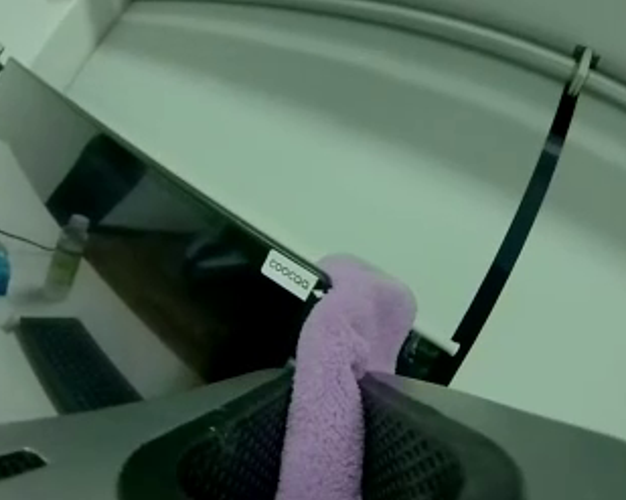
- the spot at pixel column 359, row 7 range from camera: 0.617 m
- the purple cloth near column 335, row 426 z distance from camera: 0.095 m
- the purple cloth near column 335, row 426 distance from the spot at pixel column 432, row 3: 0.802 m
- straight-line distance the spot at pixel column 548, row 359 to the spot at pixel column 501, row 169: 0.348 m
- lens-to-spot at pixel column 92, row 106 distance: 1.007 m
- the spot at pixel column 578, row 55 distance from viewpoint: 0.427 m
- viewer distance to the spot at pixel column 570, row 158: 0.452 m
